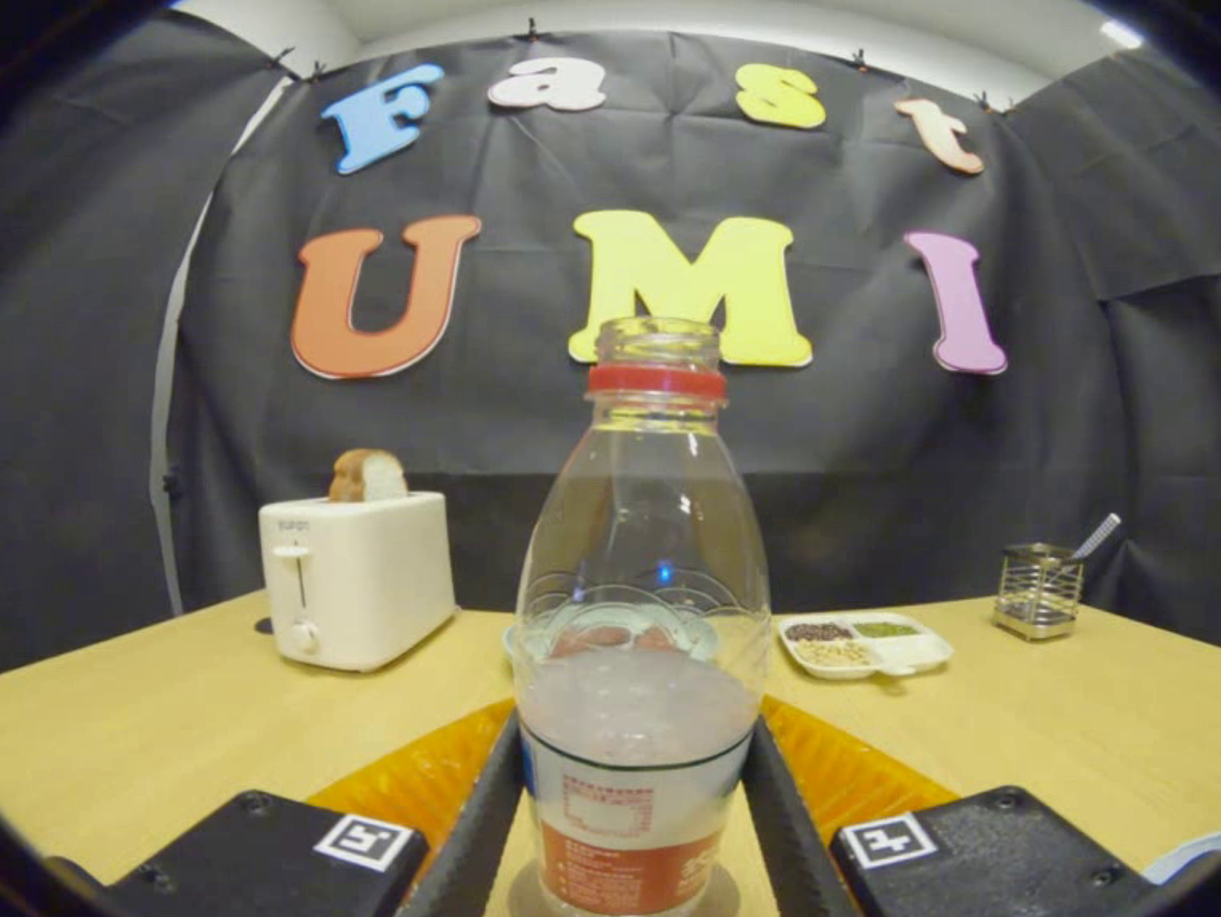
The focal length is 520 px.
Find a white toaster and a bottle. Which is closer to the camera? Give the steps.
White toaster: at (354, 555), depth ≈ 37.1 cm
Bottle: at (640, 651), depth ≈ 10.1 cm
Depths: 10.1 < 37.1
Closer: bottle
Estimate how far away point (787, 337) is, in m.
0.671
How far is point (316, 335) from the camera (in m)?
0.641
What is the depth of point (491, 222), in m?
0.661
